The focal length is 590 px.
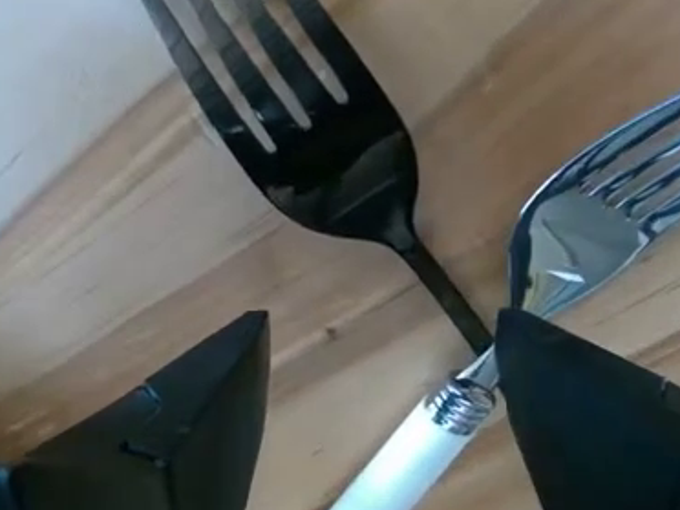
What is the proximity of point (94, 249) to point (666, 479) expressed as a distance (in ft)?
0.31

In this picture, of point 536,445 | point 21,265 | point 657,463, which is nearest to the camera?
point 657,463

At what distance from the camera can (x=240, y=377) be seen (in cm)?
8.1

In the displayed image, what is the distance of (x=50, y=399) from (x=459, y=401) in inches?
3.41

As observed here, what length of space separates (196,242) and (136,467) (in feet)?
0.20

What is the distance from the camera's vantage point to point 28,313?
116 millimetres

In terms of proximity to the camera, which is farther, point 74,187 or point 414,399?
point 414,399

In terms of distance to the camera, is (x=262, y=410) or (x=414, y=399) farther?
(x=414, y=399)

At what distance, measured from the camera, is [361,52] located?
0.302 feet

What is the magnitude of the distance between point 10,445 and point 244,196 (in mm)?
85

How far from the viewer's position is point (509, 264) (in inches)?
4.34

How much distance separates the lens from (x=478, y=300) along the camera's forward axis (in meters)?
0.12

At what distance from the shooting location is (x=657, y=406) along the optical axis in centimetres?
6.9

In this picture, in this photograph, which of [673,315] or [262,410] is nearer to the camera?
[262,410]

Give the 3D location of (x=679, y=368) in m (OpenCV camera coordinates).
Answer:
(0.070, 0.023, 0.124)

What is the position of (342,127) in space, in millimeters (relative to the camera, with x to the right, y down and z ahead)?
(0, -20, 90)

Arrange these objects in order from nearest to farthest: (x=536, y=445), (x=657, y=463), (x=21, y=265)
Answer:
1. (x=657, y=463)
2. (x=536, y=445)
3. (x=21, y=265)

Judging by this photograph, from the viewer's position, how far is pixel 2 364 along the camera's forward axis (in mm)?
123

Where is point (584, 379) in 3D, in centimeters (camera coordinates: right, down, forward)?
(3.2, 1.6, 7.7)

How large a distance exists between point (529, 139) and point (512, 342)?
34 mm

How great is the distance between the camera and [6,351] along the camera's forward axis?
4.77 inches

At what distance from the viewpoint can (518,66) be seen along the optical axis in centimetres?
9.3

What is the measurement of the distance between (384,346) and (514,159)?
4.5cm
